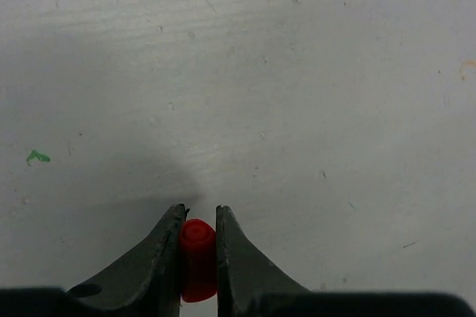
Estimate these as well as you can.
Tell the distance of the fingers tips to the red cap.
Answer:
Roughly 3 centimeters
